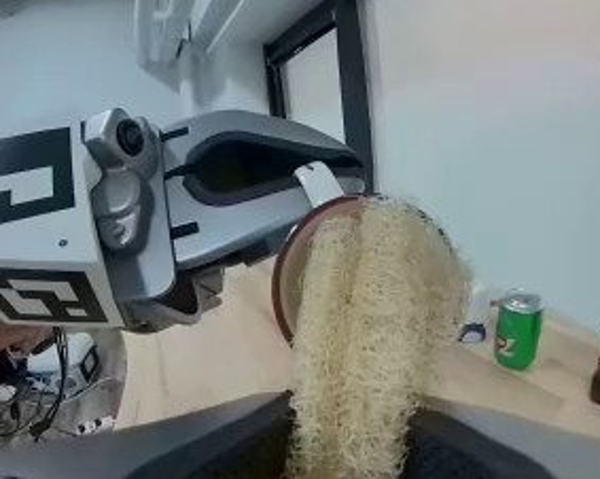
**Question:** Depth to the loofah at (x=359, y=323), please. [cm] Round it. Don't use digits.
**Answer:** ten centimetres

**Question:** please estimate depth for the surface at (x=331, y=450)
[cm] Round it. Don't use digits.
**Answer:** eight centimetres

**Question:** Is the distance from the camera to the surface at (x=422, y=155) smaller than the distance from the camera to the surface at (x=350, y=448)?
**Answer:** no

